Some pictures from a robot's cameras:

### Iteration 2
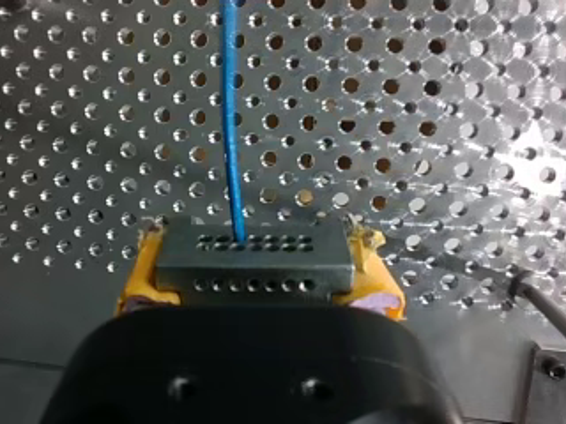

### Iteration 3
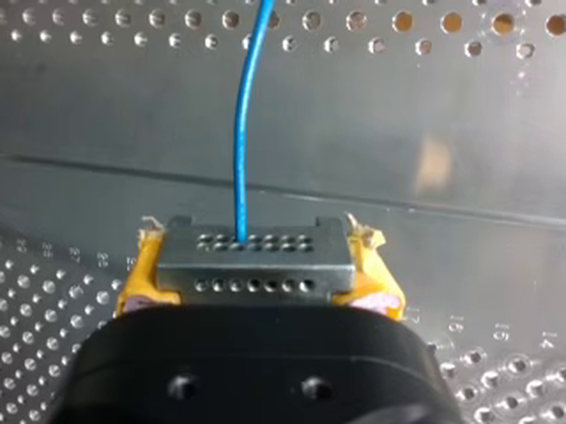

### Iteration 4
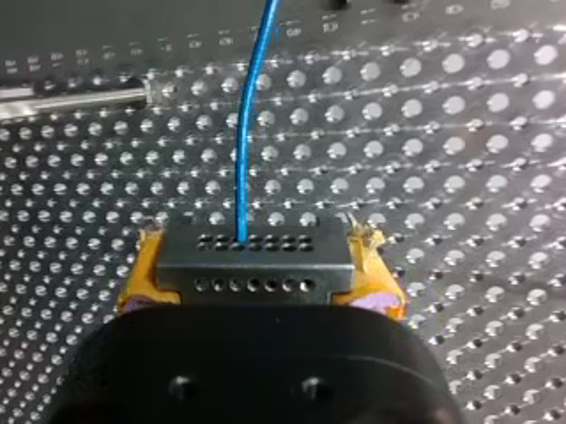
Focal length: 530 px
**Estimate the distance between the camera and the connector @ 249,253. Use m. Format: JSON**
{"answer_m": 0.115}

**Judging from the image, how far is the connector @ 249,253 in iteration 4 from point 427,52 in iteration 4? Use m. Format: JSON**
{"answer_m": 0.195}

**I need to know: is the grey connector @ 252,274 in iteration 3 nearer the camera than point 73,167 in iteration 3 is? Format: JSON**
{"answer": true}

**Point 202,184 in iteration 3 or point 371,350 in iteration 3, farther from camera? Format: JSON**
{"answer": "point 202,184 in iteration 3"}

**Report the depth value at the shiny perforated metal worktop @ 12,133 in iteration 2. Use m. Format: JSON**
{"answer_m": 0.310}

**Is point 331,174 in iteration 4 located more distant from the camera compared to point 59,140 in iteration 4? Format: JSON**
{"answer": false}

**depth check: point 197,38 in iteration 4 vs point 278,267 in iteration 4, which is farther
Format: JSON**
{"answer": "point 197,38 in iteration 4"}

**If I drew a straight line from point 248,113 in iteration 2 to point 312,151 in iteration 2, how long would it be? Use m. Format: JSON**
{"answer_m": 0.041}

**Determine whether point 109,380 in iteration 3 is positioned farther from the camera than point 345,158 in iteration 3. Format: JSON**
{"answer": false}

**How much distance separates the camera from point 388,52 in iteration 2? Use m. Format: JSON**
{"answer_m": 0.285}

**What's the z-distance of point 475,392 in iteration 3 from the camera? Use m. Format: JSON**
{"answer_m": 0.284}

